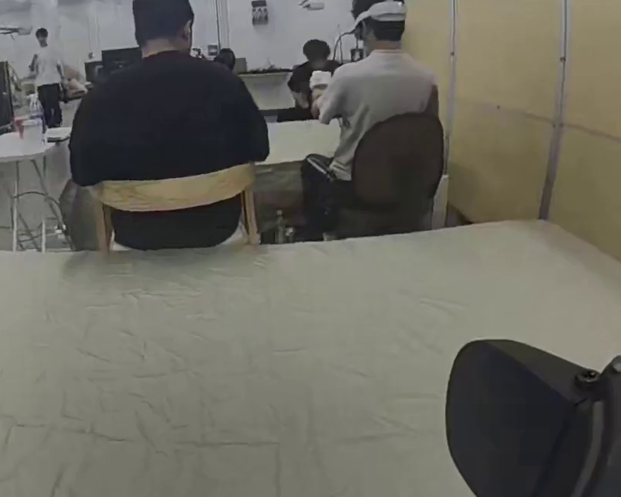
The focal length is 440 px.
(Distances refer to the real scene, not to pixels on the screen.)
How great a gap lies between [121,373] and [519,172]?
198.2 cm

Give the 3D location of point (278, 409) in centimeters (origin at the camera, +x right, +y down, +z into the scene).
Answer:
(-4.4, 27.8, 74.0)

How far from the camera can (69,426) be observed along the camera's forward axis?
63.6cm

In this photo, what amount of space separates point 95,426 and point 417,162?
1457 mm

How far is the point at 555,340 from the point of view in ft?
2.85

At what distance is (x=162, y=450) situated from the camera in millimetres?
629

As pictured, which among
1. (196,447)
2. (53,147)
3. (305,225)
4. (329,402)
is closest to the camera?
(196,447)

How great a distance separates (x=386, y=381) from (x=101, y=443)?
497mm

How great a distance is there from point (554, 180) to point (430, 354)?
136.0 cm

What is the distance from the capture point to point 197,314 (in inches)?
38.90

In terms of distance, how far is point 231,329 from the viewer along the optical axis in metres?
0.94

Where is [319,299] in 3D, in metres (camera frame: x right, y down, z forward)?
(0.023, 0.123, 1.066)

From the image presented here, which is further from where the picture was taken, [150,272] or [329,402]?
[150,272]

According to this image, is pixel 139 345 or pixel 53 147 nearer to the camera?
pixel 139 345

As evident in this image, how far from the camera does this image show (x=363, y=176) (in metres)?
1.69

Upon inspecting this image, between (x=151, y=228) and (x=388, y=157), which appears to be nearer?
(x=151, y=228)

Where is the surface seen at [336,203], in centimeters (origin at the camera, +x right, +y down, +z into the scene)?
(11.2, -18.9, 188.9)

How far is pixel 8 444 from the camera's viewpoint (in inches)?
22.34

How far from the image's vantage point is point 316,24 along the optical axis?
21.797 ft

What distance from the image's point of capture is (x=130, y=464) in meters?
0.60

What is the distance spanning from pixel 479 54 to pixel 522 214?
2.994 ft

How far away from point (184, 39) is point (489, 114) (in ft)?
5.68

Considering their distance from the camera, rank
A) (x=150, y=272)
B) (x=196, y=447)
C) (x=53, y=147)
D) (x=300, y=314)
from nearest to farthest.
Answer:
(x=196, y=447) → (x=300, y=314) → (x=150, y=272) → (x=53, y=147)
